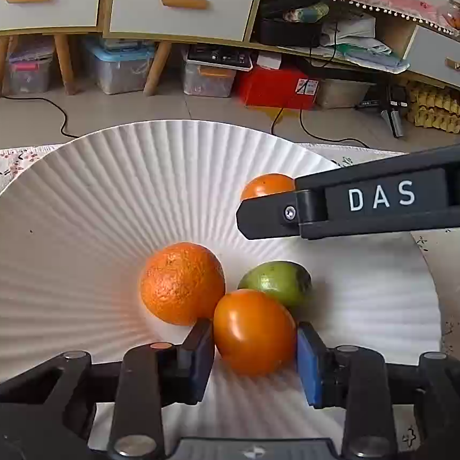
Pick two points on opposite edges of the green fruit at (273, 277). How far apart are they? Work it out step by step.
Physical size ≈ 2.7 cm
Edges: (251, 269), (308, 291)
Size in pixels = √((308 - 251)² + (291 - 269)²) = 61 px
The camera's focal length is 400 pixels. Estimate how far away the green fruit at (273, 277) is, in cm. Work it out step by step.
Depth = focal length × physical size / size in pixels = 400 × 2.7 / 61 = 17.7 cm
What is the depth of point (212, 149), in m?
0.231
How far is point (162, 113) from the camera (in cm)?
97.4
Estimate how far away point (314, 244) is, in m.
0.212
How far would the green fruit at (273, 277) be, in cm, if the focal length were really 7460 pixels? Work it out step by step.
Depth = focal length × physical size / size in pixels = 7460 × 2.7 / 61 = 330.2 cm
